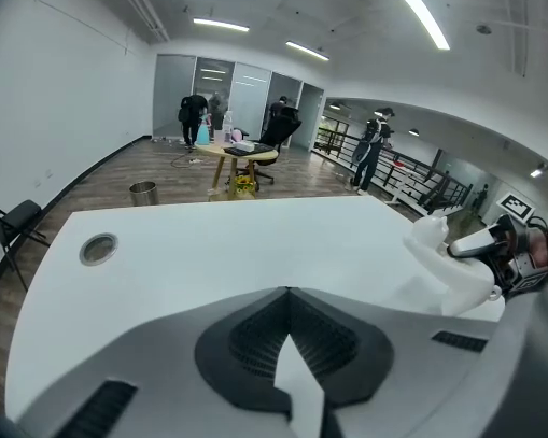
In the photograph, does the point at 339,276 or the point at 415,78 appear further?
the point at 415,78

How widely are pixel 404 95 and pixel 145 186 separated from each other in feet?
15.843

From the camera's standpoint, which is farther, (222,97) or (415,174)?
(222,97)

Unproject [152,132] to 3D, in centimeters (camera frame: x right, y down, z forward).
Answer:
(-354.5, -239.3, 375.5)

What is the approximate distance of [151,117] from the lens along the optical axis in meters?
3.473

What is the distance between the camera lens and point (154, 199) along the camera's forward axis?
4.198 feet

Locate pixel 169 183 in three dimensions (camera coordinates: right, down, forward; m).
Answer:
(-1.365, -0.444, 1.915)

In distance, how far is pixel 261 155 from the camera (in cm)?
98.0

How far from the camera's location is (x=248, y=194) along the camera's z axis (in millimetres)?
1409

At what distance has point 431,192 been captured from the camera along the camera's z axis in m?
2.584

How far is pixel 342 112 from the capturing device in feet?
14.249

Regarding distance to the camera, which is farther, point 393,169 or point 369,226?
point 393,169

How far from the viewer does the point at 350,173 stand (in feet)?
13.264

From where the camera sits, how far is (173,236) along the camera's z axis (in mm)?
245

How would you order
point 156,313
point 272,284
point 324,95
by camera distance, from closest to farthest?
point 156,313 → point 272,284 → point 324,95

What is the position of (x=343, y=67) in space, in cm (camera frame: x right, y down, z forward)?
(202.9, -457.7, 345.0)

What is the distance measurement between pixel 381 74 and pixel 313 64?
7.320 feet

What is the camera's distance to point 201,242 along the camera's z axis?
0.249 metres

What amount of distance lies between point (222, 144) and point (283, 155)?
3.556 metres

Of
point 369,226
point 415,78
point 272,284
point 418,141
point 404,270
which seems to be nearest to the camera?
point 272,284

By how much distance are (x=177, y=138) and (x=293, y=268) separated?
533.2 centimetres

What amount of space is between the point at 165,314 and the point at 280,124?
1.852m

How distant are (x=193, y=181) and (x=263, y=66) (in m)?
4.191
